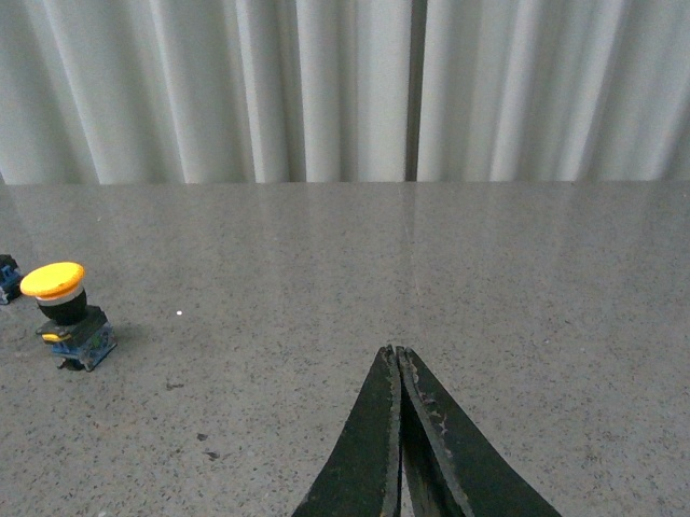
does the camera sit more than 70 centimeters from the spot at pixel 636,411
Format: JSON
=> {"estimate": false}
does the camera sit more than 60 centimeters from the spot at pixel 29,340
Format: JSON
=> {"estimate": false}
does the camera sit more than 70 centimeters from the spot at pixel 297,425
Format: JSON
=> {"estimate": false}
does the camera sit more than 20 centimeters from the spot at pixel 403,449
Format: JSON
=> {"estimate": false}
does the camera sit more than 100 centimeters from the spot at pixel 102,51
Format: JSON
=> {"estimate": false}
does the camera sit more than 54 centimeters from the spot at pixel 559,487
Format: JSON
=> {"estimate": false}
